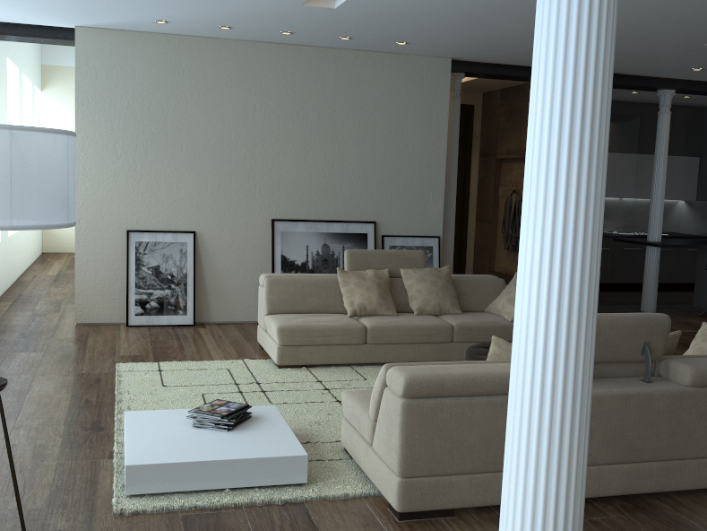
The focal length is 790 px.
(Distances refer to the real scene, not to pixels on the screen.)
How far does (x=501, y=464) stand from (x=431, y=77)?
19.5 ft

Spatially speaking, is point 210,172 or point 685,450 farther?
point 210,172

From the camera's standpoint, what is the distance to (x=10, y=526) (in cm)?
349

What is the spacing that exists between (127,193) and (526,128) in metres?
5.59

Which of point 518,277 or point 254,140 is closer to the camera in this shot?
point 518,277

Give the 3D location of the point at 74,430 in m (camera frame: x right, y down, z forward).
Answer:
(-1.71, 1.01, 4.83)

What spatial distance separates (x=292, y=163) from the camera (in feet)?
28.2

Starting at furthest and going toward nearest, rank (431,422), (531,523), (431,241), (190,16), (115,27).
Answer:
1. (431,241)
2. (115,27)
3. (190,16)
4. (431,422)
5. (531,523)

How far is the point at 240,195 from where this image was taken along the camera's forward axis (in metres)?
8.48

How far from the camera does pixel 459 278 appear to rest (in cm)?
764

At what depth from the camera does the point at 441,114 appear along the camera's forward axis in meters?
9.01

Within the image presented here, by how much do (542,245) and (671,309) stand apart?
10181mm

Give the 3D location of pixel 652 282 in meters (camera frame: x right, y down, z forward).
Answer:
(3.95, 0.23, 10.54)

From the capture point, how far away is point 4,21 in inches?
306

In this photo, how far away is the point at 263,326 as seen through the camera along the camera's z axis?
23.3 feet

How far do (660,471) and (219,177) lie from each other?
5.61m

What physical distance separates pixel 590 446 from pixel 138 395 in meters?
3.15

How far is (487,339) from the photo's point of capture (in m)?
7.02

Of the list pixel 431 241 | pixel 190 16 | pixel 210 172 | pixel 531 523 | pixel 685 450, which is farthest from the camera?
pixel 431 241

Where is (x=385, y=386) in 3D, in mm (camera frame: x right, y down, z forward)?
(159, 594, 3917)

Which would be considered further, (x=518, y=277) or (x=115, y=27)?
(x=115, y=27)

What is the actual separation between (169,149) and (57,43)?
1.65 m

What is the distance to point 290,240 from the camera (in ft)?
28.3
